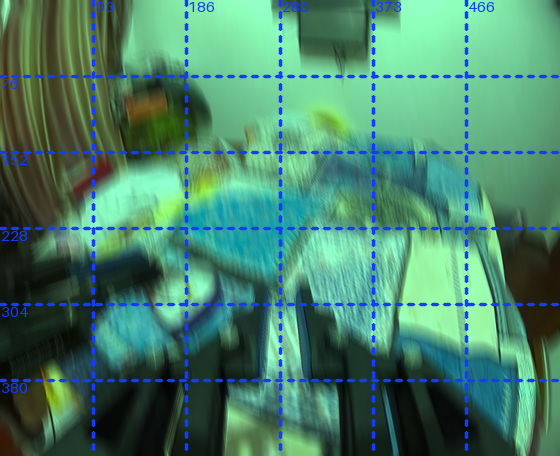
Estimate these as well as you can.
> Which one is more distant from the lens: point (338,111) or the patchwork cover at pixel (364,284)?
Point (338,111).
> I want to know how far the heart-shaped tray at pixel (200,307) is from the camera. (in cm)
25 cm.
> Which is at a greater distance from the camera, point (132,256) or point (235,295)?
Point (235,295).
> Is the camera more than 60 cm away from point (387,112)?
Yes.
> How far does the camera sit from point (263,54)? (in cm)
124 cm.
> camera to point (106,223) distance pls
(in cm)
64 cm.
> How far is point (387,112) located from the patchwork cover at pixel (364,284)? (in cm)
133 cm.
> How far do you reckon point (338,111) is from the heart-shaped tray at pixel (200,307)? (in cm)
142 cm.
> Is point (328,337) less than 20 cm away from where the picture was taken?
Yes.
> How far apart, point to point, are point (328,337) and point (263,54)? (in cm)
164 cm.
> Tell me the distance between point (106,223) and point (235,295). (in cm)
62 cm.
